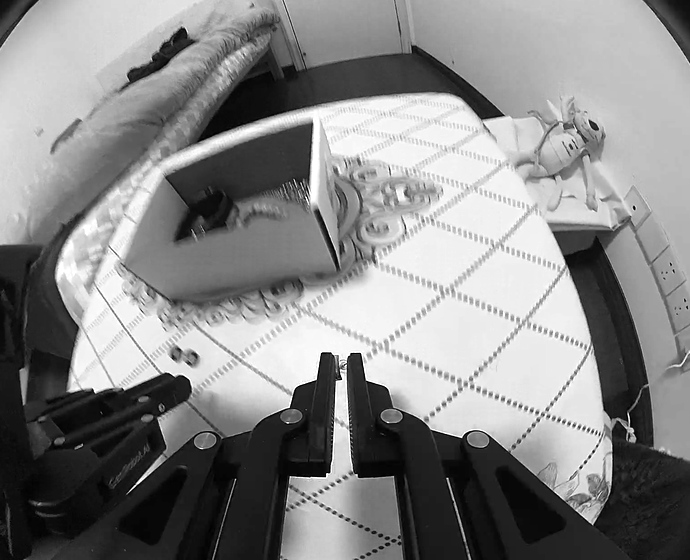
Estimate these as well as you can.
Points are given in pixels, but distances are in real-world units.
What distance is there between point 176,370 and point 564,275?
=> 33.9 centimetres
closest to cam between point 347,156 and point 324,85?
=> point 347,156
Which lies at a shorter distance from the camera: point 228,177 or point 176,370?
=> point 176,370
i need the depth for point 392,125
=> 31.4 centimetres
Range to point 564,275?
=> 17.8 centimetres
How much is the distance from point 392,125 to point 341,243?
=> 19.6 centimetres
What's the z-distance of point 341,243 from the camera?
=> 23.3 centimetres
